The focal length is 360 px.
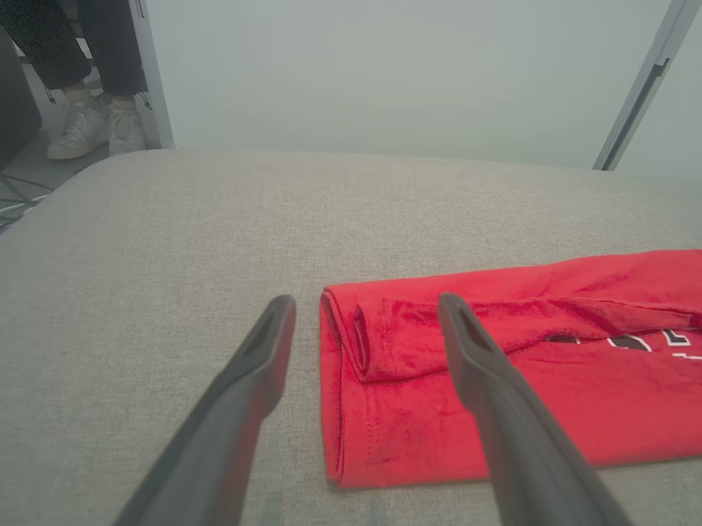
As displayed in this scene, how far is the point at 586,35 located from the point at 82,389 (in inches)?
34.83

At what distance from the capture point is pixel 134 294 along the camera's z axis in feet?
0.828

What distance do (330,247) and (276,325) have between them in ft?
0.681

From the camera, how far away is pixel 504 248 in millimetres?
306

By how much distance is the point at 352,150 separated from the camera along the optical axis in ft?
2.517

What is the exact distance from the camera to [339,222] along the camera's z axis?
32.4 cm

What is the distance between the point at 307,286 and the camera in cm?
26.0

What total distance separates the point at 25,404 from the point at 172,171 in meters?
0.266

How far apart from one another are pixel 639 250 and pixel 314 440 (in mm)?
327

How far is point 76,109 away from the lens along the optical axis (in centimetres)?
144.4

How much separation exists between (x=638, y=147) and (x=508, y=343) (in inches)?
34.52

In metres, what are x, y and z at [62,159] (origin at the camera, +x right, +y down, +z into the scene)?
(-1.127, -0.405, 1.430)

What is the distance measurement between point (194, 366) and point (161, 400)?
0.023 meters

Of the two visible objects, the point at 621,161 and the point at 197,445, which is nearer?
the point at 197,445

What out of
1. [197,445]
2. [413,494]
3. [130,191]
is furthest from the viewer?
[130,191]

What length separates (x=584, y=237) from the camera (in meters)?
0.324

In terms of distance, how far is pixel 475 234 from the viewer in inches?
12.59

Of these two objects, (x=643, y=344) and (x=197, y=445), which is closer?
(x=197, y=445)

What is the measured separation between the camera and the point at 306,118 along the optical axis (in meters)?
0.722

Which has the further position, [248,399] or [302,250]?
[302,250]

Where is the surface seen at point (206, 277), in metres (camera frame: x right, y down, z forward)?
(-0.103, 0.010, 0.265)

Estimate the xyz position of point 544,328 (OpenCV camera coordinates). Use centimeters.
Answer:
(11.9, 4.1, 21.8)

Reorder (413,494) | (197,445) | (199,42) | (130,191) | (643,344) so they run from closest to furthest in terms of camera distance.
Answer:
(197,445) → (413,494) → (643,344) → (130,191) → (199,42)
